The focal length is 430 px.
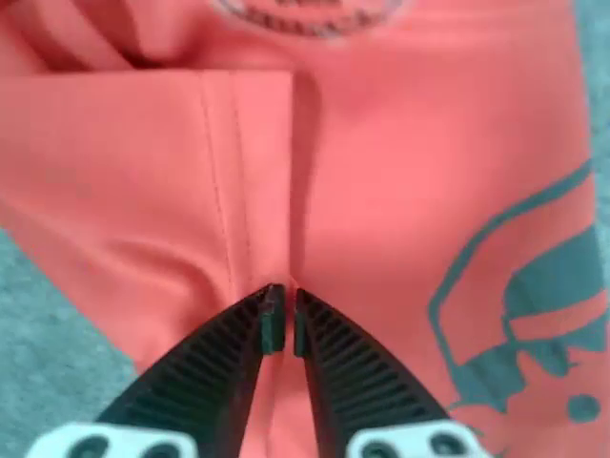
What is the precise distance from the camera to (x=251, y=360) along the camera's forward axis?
4.08 inches

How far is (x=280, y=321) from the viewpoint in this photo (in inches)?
4.84

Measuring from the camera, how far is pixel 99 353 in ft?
0.463

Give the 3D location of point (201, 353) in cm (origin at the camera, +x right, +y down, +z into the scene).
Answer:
(-2.6, 2.8, 9.9)

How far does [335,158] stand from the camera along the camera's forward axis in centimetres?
11.5

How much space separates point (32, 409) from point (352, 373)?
0.130 m

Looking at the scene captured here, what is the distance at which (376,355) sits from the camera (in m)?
0.100

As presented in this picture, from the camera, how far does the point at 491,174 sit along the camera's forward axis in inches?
4.43

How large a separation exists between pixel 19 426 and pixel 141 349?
7.1 cm

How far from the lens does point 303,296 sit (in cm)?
12.4

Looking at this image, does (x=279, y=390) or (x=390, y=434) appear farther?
(x=279, y=390)

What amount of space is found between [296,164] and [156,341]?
0.229 ft

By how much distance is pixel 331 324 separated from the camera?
113 millimetres

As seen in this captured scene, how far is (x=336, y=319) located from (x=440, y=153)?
0.168ft

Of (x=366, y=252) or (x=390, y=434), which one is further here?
(x=366, y=252)

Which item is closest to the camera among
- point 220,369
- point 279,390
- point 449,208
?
point 220,369

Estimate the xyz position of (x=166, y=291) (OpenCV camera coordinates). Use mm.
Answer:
(-44, 18, 127)

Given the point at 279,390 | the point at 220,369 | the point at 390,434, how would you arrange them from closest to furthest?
the point at 390,434
the point at 220,369
the point at 279,390

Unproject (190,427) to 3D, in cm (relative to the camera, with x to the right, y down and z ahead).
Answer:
(-2.3, 3.6, 7.9)

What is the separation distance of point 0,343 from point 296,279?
0.101 meters

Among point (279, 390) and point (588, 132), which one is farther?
point (279, 390)

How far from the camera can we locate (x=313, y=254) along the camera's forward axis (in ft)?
0.417
